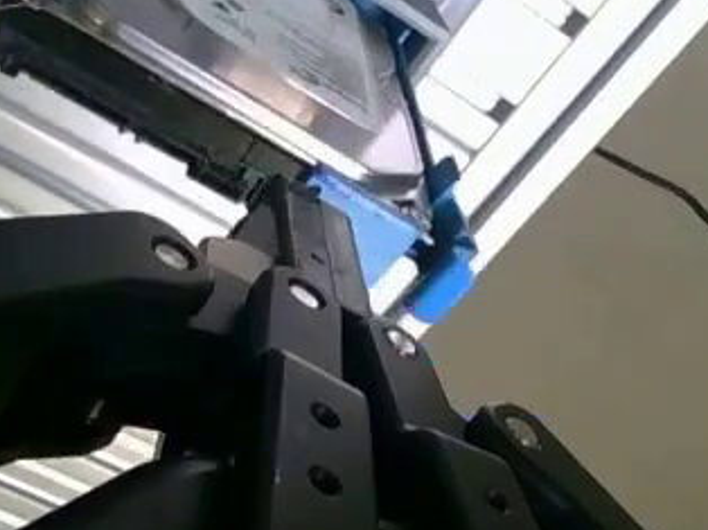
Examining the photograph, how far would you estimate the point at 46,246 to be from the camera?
97 millimetres

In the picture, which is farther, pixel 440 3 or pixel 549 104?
pixel 549 104

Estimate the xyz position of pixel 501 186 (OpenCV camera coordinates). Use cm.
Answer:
(5.8, -3.1, 36.2)

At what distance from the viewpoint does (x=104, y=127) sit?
32.7 centimetres

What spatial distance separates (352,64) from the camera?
0.230 metres

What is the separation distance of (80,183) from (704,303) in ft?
4.238

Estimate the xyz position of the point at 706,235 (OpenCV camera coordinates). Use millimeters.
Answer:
(522, -44, 1382)

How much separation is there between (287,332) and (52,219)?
3.1 cm

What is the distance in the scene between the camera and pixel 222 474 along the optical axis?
9.0 cm

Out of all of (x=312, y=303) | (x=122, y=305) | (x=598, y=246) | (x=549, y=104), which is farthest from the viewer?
(x=598, y=246)

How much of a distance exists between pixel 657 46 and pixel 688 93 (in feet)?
3.252

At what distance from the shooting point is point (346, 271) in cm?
14.3

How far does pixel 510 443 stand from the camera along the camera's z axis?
11.5 cm

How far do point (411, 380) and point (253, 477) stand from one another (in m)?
0.041

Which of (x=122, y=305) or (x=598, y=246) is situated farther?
(x=598, y=246)

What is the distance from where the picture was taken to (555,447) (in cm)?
12.0

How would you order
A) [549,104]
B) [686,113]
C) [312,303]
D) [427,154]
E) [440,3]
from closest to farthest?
[312,303]
[427,154]
[440,3]
[549,104]
[686,113]

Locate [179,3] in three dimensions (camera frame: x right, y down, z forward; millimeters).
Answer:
(-37, -55, 186)

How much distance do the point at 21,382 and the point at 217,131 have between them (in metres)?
0.086

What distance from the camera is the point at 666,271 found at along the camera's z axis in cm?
141.1

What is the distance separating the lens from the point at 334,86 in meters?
0.207

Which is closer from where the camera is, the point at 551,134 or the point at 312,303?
the point at 312,303

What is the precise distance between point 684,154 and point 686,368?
0.401 m
